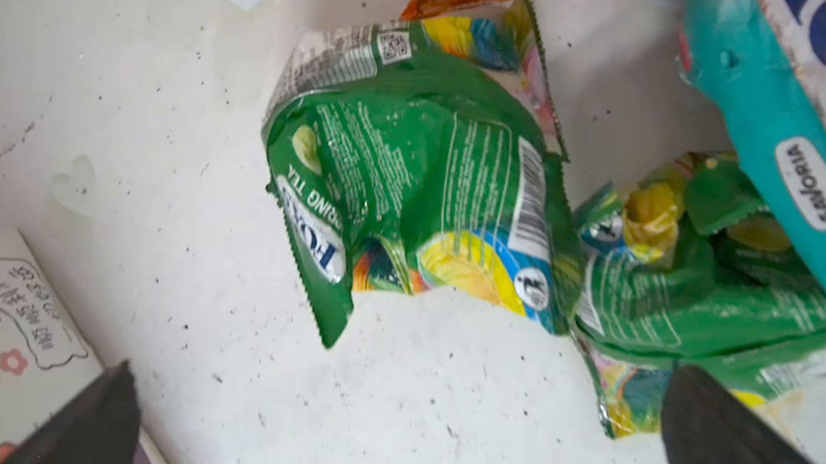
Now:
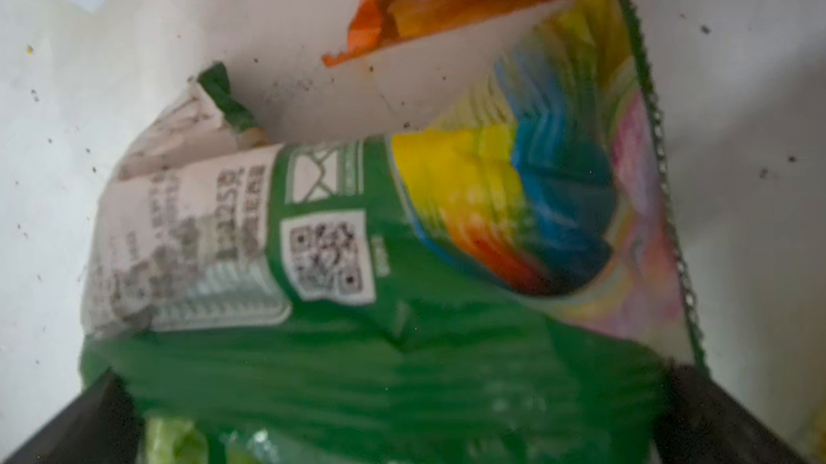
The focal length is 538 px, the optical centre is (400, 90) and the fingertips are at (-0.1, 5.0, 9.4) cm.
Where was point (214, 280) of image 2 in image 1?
[347, 57]
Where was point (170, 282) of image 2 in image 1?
[327, 62]
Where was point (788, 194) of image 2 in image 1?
[607, 128]
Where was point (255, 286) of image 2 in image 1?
[364, 57]
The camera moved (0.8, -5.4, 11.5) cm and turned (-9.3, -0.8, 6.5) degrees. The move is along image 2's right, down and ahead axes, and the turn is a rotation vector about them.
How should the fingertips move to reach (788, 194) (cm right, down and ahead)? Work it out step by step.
Match in image 1: (607, 128)
Lens distortion: small
Corrected for the turn = (607, 128) rotated by (9.3, 0.8, -6.5) degrees = (615, 16)
Disparity in y = 16 - 194 = -178 px
Pixels from centre = 16 - 90 = -74 px
Depth = (focal length * move down - pixels from centre * move ahead) / disparity = (538 * (-5.4) - (-74) * 11.5) / (-178) = (-2905.2 - (-851)) / (-178) = -2054.2 / (-178) = 11.5 cm
Right of the camera = (x - centre x) * depth / focal length = (788 - 400) * 11.5 / 538 = 8.3 cm
Down from the camera = (y - centre y) * depth / focal length = (194 - 90) * 11.5 / 538 = 2.2 cm
Offset = (right, down, depth) - fingertips = (8.3, 2.2, 11.5) - (-0.1, 5.0, 9.4) = (8.4, -2.8, 2.1) cm
Between the fingers? no
